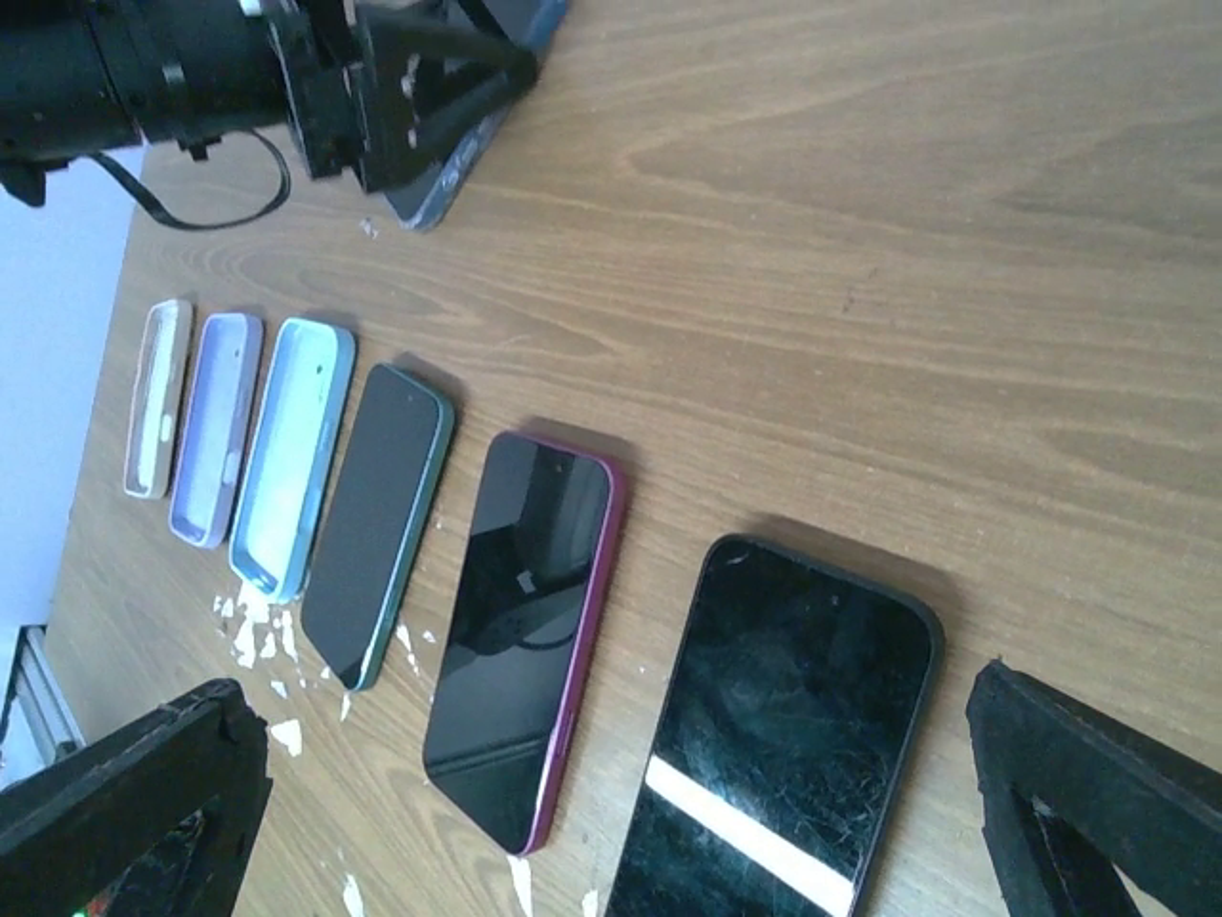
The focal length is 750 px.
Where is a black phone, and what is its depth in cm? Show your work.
Pixel: (405, 419)
Edges: (331, 667), (417, 380)
Size in pixels = √((417 - 331)² + (667 - 380)²) = 300 px
True size ≈ 14.6 cm
Distance from the camera = focal length × true size / size in pixels = 750 × 14.6 / 300 = 36.5 cm
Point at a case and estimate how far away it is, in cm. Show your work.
Pixel: (312, 362)
Edges: (259, 588), (321, 324)
Size in pixels = √((321 - 259)² + (588 - 324)²) = 271 px
True size ≈ 15.2 cm
Distance from the camera = focal length × true size / size in pixels = 750 × 15.2 / 271 = 42.1 cm
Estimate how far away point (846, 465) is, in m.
0.21
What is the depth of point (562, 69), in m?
0.31
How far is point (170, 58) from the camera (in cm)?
26.8
